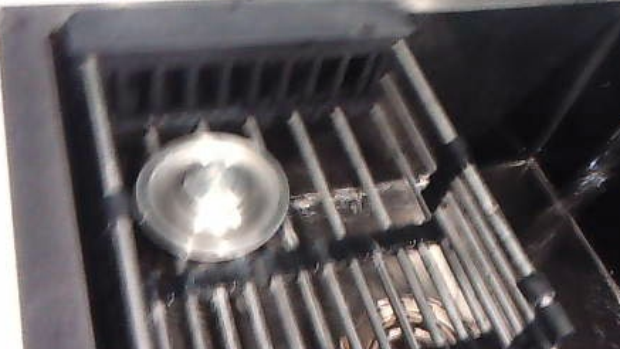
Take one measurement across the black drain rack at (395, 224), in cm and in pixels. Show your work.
True size ≈ 19.7 cm
Edge pixels: (119, 289), (501, 215)
Apparent size = √((501 − 119)² + (289 − 215)²) = 389 px
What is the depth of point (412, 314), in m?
0.380
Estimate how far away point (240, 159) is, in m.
0.396
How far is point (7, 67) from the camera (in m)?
0.327
